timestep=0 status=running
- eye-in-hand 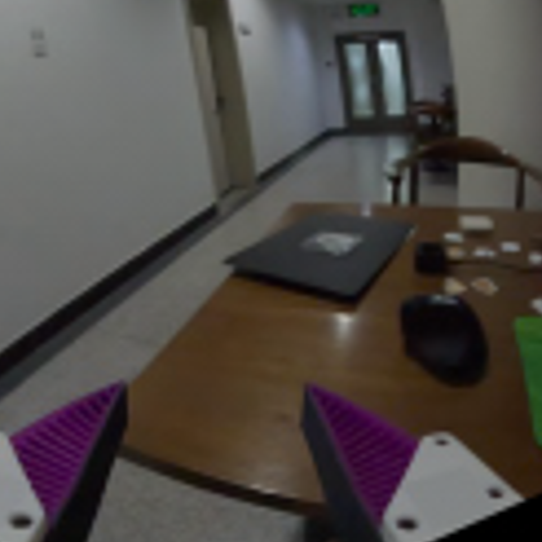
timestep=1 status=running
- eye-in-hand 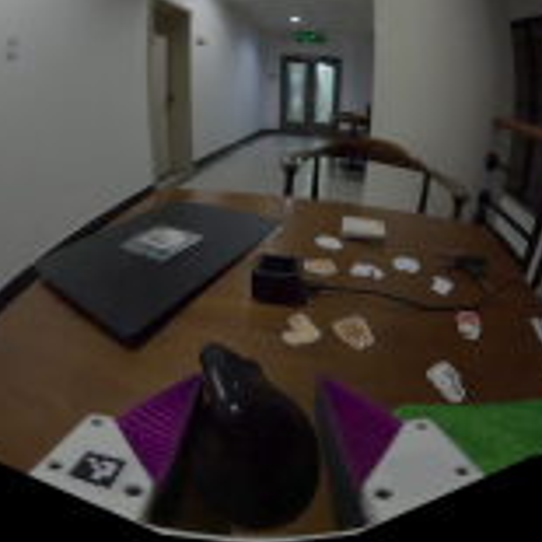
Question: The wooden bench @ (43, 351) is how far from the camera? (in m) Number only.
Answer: 0.22

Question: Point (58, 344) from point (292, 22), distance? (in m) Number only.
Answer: 6.32

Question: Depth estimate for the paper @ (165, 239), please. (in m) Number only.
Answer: 0.40

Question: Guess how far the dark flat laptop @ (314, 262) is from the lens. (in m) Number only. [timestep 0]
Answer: 0.58

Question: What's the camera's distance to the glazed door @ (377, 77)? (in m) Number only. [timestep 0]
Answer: 5.98

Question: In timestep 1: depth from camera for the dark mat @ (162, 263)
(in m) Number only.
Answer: 0.34

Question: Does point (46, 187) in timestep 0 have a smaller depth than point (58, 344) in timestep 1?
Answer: no

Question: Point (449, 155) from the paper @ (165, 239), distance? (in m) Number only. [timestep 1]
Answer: 1.33

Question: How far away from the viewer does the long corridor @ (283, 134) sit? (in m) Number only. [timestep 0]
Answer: 4.74

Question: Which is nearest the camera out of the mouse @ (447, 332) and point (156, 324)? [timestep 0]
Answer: mouse @ (447, 332)

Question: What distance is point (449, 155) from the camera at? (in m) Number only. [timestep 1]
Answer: 1.16

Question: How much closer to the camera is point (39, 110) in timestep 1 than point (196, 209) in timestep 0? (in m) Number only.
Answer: 1.76

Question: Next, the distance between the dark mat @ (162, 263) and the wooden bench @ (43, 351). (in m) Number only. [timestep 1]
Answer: 0.17

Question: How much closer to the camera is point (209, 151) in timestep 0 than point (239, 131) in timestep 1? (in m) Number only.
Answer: 1.83

